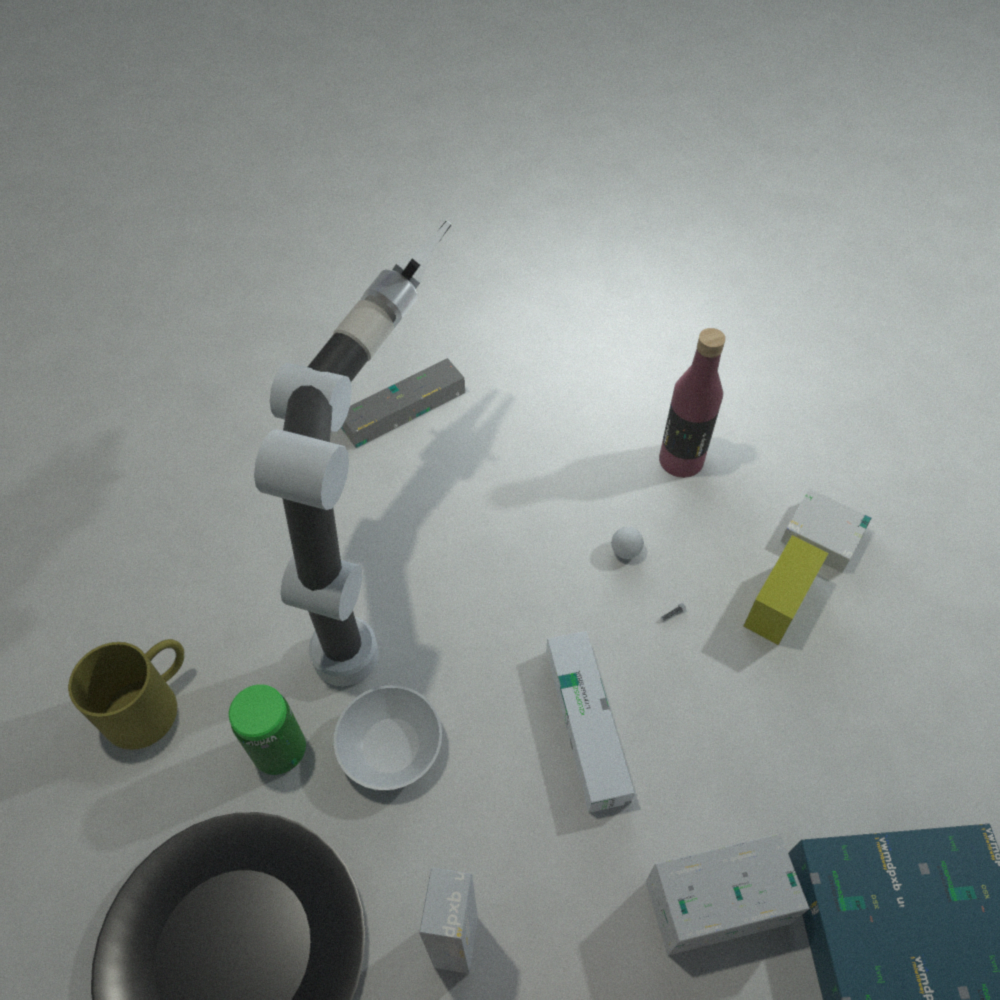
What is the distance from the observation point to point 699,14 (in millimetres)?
1881

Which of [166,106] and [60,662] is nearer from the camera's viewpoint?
[60,662]

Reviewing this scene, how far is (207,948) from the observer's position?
921 mm

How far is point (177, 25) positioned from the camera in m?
1.872

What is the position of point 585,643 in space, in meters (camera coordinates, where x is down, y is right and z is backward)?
(0.163, 0.097, -1.067)

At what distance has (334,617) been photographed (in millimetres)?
943

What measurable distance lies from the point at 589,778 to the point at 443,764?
0.529ft

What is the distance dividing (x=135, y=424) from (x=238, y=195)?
49.4 cm

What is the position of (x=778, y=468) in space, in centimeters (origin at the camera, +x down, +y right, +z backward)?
(-4.2, 36.9, -124.8)

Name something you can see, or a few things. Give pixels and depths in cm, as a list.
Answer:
- bowl (387, 737): 104.0 cm
- box (725, 893): 87.8 cm

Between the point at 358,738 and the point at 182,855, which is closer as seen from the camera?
the point at 182,855

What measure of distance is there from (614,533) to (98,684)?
24.29 inches

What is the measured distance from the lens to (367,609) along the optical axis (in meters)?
1.134

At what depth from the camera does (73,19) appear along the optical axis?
6.193ft

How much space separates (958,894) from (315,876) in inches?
24.58

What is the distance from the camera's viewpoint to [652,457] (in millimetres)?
1259

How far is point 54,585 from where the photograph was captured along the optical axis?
115.6 centimetres

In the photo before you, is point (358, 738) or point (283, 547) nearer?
point (358, 738)
